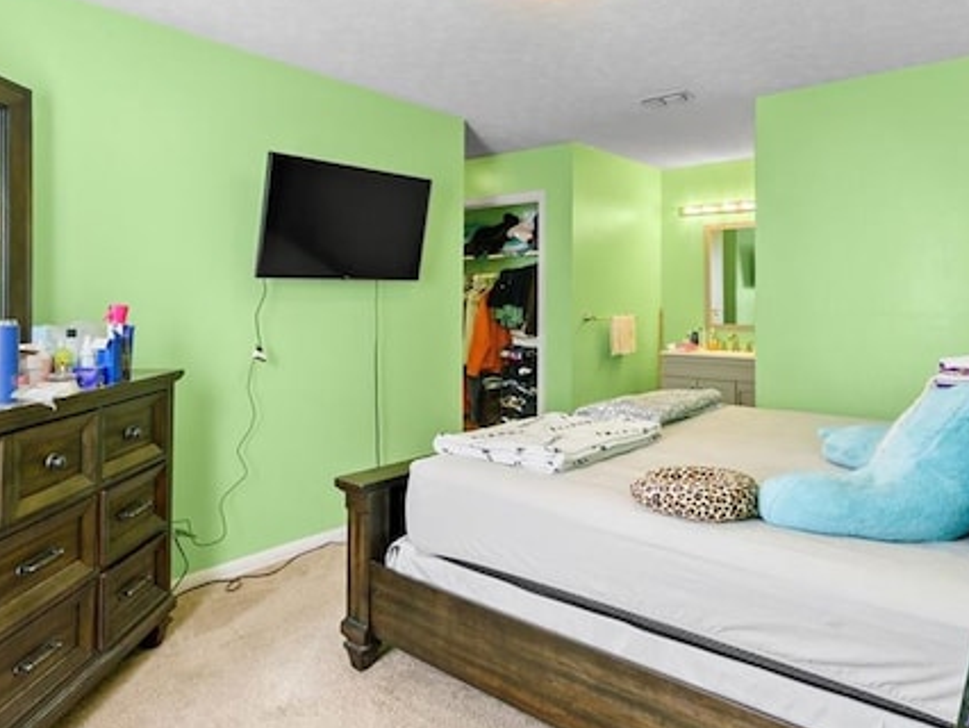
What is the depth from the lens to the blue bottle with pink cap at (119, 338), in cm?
208.0
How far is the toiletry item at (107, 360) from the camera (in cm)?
199.2
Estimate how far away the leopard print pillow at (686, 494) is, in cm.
157.4
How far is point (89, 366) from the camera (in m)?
1.94
